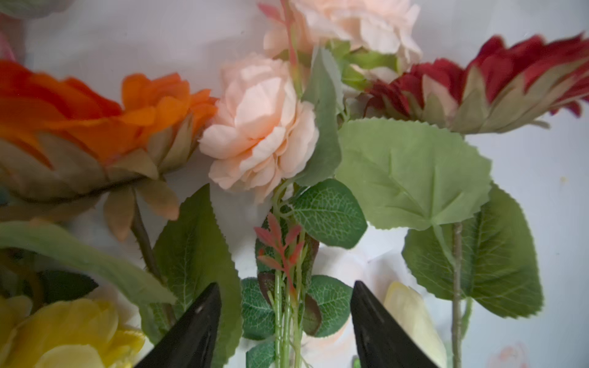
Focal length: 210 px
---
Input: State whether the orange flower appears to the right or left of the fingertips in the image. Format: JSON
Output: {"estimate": "left"}
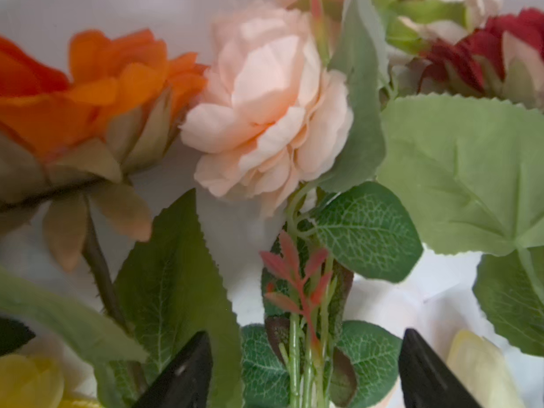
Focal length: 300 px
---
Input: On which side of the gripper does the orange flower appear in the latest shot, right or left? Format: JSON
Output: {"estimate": "left"}
